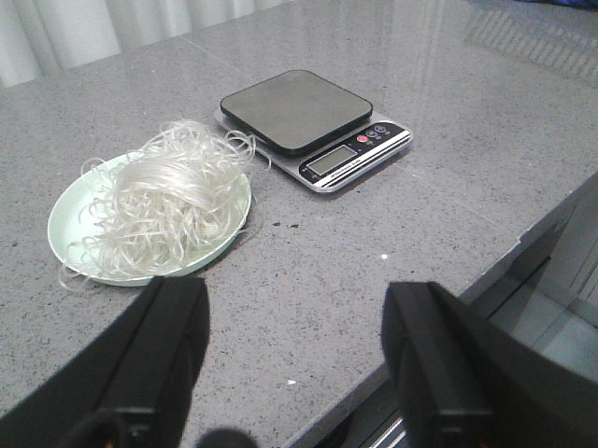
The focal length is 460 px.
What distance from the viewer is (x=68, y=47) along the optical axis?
0.709m

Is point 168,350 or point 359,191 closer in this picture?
point 168,350

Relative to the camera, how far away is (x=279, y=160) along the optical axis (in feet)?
1.552

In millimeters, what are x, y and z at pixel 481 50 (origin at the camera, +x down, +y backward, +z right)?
(-233, -706, 278)

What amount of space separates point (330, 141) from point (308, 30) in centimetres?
37.8

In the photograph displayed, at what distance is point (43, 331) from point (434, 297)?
347mm

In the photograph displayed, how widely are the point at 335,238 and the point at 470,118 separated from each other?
0.268 m

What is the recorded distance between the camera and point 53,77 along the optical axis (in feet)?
2.234

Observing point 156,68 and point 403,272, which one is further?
point 156,68

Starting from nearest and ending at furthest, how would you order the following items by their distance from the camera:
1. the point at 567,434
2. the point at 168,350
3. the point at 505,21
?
the point at 567,434
the point at 168,350
the point at 505,21

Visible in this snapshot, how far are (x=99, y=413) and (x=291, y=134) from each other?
42.6 centimetres

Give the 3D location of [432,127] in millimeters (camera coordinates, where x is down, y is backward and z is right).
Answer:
(-91, -552, 159)

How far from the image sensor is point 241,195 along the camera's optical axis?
428 mm

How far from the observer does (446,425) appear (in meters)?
0.076

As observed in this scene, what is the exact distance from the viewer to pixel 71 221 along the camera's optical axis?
0.430m

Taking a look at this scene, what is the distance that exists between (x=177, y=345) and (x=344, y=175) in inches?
14.94

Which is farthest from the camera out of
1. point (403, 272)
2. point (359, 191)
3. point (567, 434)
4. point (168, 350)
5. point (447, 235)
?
point (359, 191)

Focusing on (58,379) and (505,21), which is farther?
(505,21)

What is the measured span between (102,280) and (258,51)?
1.586 ft

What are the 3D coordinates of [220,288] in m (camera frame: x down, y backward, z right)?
(0.071, -0.380, -0.066)

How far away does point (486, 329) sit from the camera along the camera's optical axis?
0.285 ft

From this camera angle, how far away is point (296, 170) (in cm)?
46.0

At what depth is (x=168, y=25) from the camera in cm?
77.8
